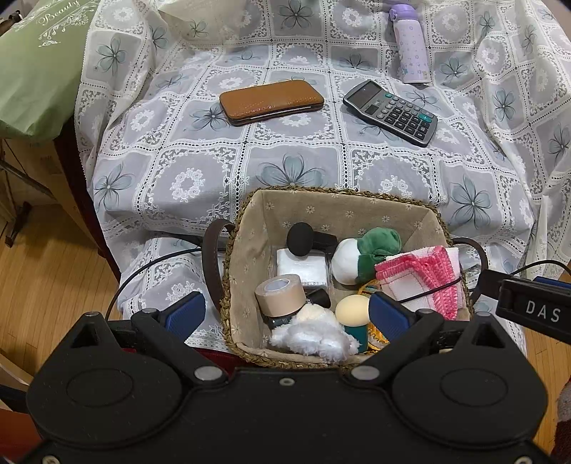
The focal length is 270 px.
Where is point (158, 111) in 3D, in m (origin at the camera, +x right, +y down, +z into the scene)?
(-0.208, -0.196, 0.358)

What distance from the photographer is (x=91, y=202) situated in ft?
1.312

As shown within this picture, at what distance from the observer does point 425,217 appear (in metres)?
0.298

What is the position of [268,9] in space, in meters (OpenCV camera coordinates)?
(-0.043, -0.477, 0.416)

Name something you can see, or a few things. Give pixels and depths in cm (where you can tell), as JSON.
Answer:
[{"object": "beige sponge puff", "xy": [351, 309], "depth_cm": 24.7}, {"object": "lace cloth", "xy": [200, 171]}, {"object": "brown leather case", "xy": [271, 102], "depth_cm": 35.5}, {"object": "green pillow", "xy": [35, 71]}, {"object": "beige tape roll", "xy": [280, 294], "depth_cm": 24.9}, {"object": "black puff", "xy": [301, 239], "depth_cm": 29.6}]

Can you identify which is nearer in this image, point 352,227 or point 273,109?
point 352,227

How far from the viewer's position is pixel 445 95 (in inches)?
17.02

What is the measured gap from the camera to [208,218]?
302 millimetres

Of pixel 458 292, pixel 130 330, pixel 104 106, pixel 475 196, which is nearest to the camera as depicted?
pixel 130 330

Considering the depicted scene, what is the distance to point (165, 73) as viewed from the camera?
0.457 m

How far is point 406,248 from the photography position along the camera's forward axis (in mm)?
325

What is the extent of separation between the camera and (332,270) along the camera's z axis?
0.304 m

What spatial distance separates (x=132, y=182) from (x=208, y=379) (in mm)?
321

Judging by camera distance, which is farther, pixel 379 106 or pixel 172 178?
pixel 379 106

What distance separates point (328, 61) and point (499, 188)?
0.443 m

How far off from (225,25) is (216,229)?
532 mm

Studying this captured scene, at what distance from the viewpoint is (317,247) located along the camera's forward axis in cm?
30.3

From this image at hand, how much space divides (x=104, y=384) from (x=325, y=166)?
0.292 m
